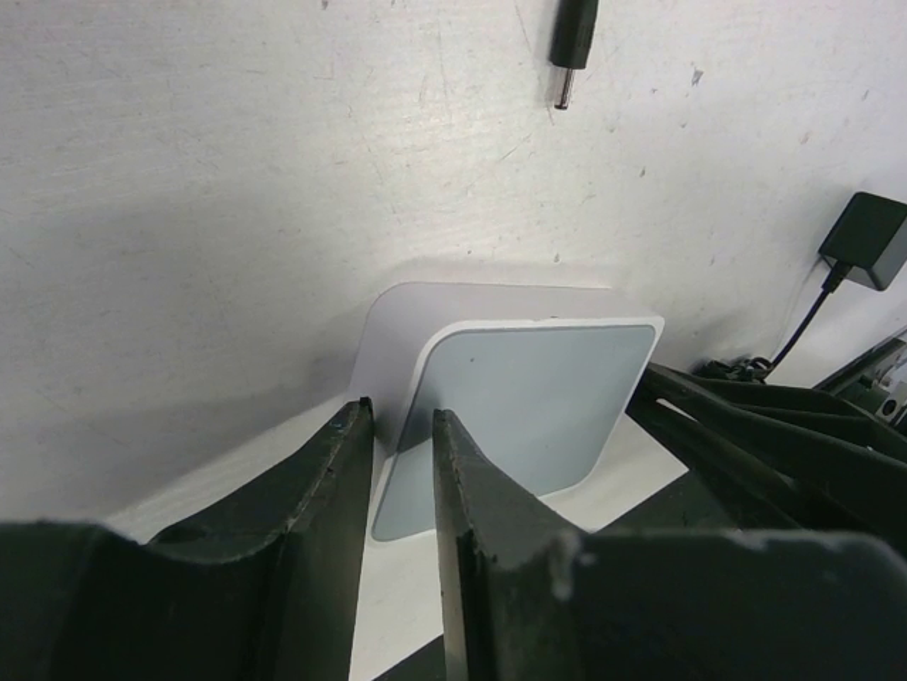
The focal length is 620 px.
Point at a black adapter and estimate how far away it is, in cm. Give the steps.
Location: (873, 237)
Edge pixels: (847, 277), (897, 202)
Apparent size = √((897 - 847)² + (277 - 202)²) = 90 px
True size ≈ 4.1 cm
Depth = focal length × true size / apparent size = 620 × 4.1 / 90 = 28.2 cm
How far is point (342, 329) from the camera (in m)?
0.150
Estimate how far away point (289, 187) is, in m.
0.124
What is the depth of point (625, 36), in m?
0.158
